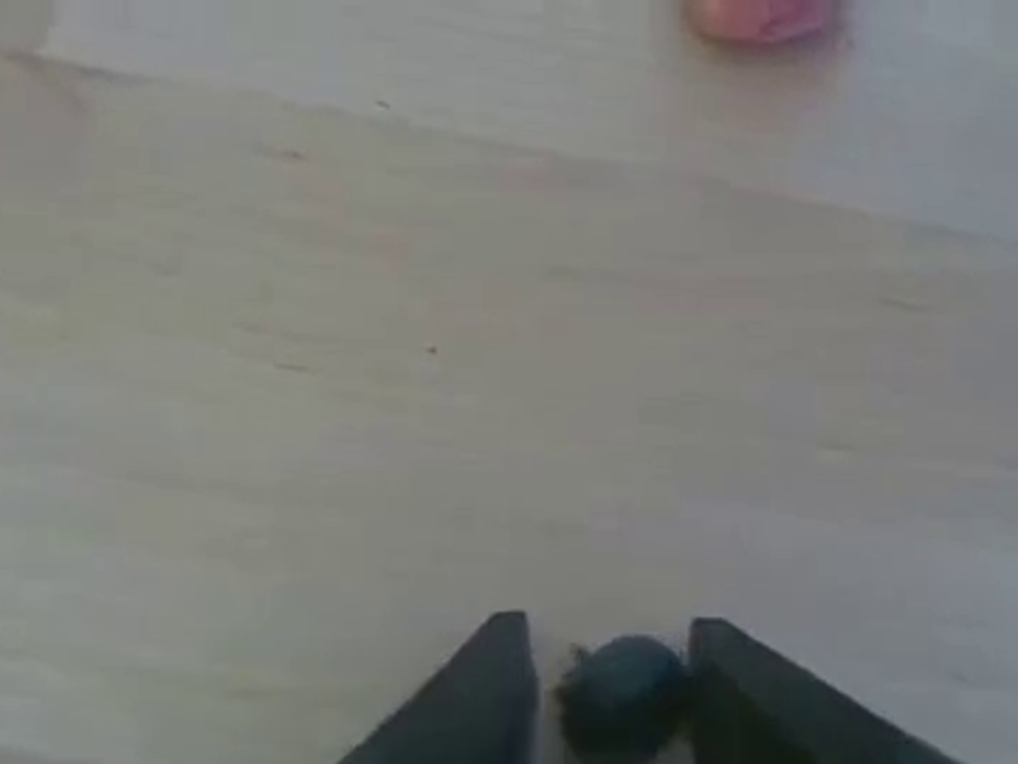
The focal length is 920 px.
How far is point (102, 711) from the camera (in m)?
0.100
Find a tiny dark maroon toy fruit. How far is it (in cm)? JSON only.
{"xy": [621, 694], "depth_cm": 9.8}
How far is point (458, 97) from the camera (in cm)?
12.8
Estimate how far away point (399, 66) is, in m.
0.129
